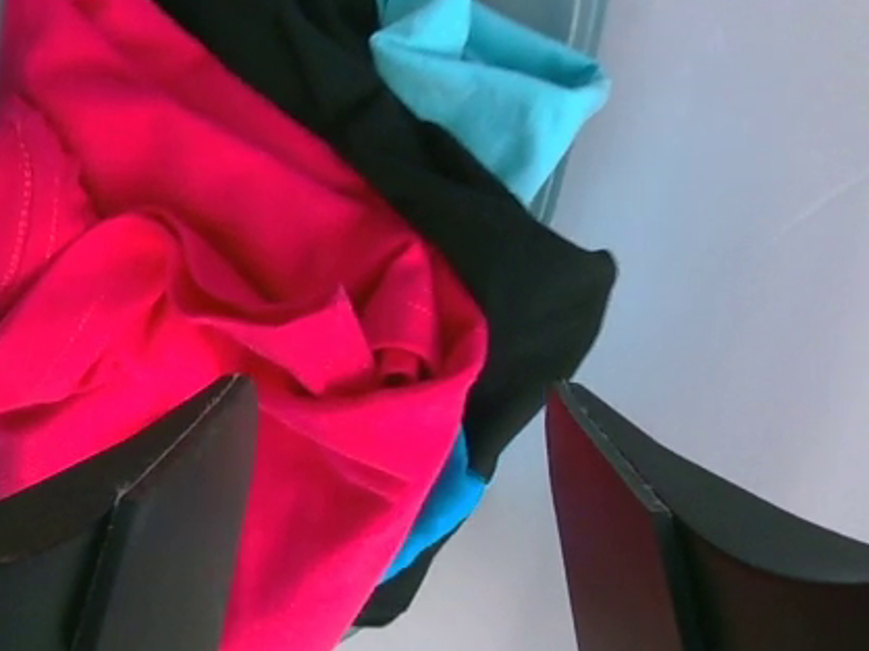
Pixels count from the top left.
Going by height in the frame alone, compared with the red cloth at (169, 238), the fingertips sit lower.
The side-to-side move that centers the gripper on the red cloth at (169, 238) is 5.9 centimeters to the left.
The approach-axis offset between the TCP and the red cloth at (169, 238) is 6.0 centimeters.
